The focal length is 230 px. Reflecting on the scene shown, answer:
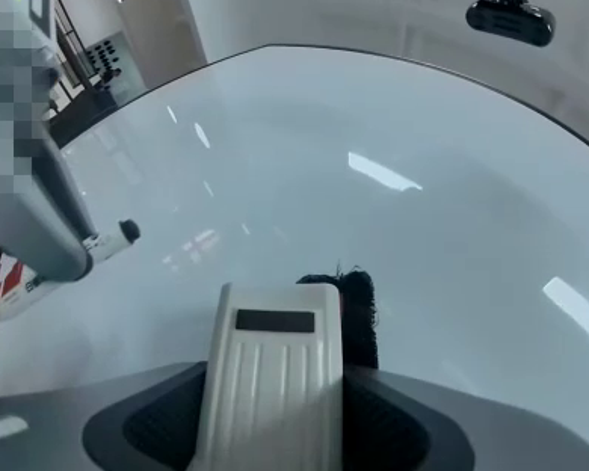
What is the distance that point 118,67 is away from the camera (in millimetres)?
2928

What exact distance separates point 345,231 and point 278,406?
0.121 metres

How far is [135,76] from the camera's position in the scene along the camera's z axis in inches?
119.73

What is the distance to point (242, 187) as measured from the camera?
207 millimetres

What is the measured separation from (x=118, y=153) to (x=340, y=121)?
360 millimetres

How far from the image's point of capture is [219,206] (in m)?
0.195

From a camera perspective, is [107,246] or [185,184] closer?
[107,246]

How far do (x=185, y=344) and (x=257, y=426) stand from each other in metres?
0.081

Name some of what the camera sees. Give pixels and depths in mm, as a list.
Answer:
- eraser [269, 423]: 64 mm
- whiteboard [437, 234]: 153 mm

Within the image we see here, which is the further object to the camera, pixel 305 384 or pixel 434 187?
pixel 434 187

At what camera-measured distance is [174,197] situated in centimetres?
21.4

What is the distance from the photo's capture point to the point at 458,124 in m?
0.253

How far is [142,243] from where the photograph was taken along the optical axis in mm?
179

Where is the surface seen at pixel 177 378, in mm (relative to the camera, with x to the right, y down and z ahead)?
(-41, 51, 66)

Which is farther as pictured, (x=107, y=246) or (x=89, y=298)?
(x=89, y=298)

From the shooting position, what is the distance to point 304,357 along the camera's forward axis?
0.080 metres

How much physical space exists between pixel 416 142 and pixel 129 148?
0.422 m

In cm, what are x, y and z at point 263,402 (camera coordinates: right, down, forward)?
(-1.0, 6.0, 6.9)
